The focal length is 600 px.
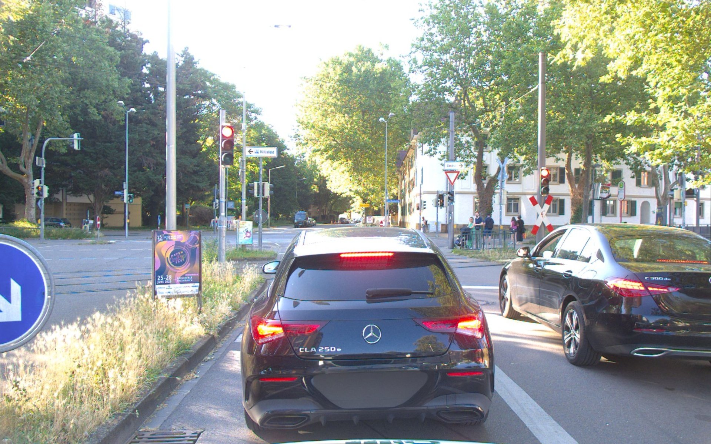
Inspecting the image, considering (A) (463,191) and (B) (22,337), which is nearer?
(B) (22,337)

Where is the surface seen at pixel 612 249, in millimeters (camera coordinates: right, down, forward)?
(2497, 293, 5939)

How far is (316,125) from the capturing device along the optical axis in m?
65.4

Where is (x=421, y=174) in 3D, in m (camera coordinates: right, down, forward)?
(6.41, -4.47, 63.59)

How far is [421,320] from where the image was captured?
3.60m

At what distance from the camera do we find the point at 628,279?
5546 mm

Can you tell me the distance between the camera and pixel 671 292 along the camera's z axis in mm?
5279

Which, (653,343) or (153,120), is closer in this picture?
(653,343)

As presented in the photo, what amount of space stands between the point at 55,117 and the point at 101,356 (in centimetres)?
3714

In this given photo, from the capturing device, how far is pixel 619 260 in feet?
19.0

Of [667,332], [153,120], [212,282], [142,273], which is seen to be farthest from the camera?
[153,120]

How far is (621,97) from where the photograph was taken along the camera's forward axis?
33.5 meters

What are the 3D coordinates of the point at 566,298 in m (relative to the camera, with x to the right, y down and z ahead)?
(2.29, 0.85, 6.68)

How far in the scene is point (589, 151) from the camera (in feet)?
122

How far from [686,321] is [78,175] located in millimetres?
55939

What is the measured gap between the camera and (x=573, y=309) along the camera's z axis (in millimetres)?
6462

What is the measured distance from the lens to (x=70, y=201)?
6451 centimetres

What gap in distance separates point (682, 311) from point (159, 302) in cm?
633

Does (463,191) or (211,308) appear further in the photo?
(463,191)

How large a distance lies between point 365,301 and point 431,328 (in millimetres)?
436

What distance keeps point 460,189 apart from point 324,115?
17057mm

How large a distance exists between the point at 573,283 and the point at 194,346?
4162 mm

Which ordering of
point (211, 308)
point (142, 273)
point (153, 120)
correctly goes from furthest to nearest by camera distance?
point (153, 120) > point (142, 273) > point (211, 308)
